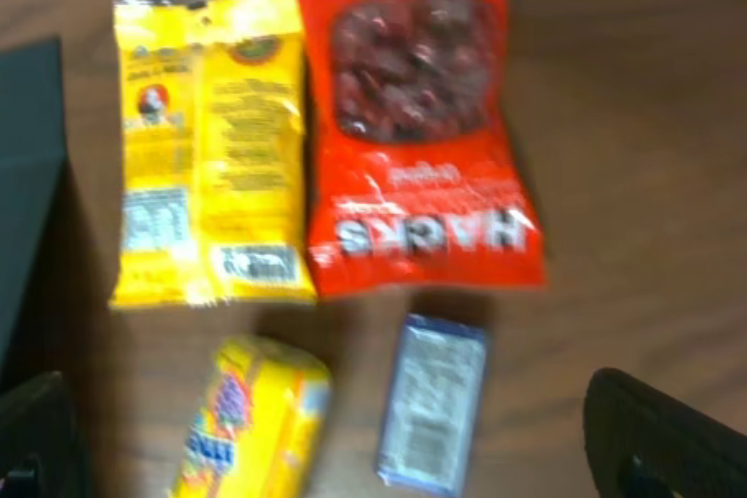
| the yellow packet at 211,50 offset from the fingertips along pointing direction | 8.9 in |
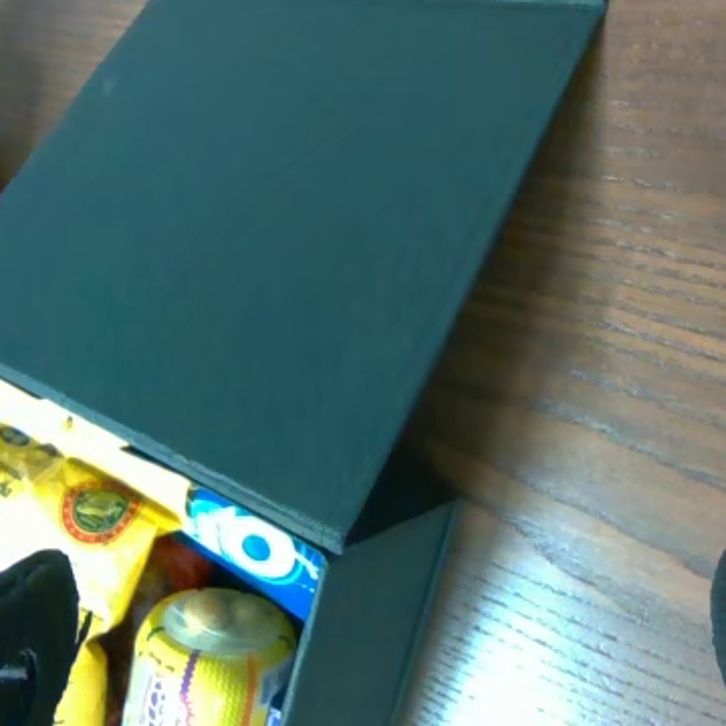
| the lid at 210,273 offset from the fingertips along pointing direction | 4.9 in |
